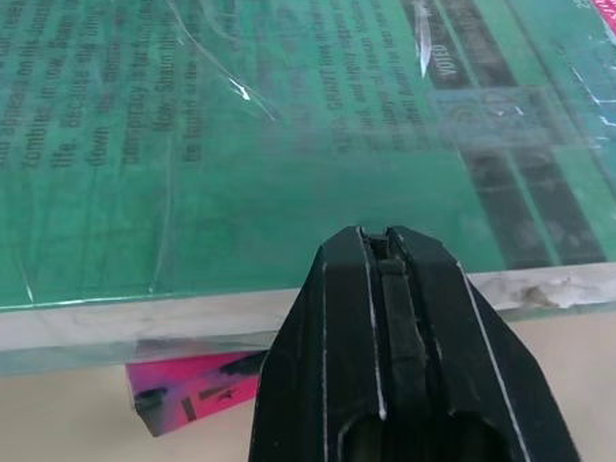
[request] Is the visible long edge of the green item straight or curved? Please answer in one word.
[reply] Straight
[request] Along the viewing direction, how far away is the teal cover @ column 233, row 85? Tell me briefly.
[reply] 12.7 centimeters, roughly.
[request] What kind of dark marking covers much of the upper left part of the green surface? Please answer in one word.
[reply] Text
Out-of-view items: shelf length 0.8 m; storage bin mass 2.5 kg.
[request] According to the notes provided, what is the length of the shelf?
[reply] 0.8 m
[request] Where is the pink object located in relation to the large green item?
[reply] The pink object is partly underneath the edge of the green item.
